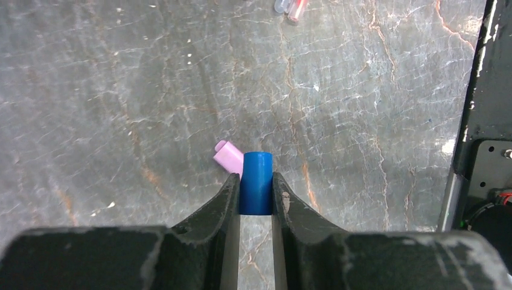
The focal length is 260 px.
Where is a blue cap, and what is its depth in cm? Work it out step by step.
Location: (256, 175)
Edges: (255, 215), (257, 151)
Apparent size = √((257 - 255)² + (215 - 151)²) = 64 px
Physical size ≈ 3.0 cm
Depth = focal length × physical size / apparent size = 260 × 3.0 / 64 = 12.2 cm
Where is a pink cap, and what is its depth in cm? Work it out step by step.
Location: (228, 157)
Edges: (223, 167), (238, 149)
Apparent size = √((238 - 223)² + (167 - 149)²) = 23 px
Physical size ≈ 2.4 cm
Depth = focal length × physical size / apparent size = 260 × 2.4 / 23 = 27.1 cm
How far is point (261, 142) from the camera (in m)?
0.278
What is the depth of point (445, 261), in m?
0.032
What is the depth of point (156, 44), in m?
0.255
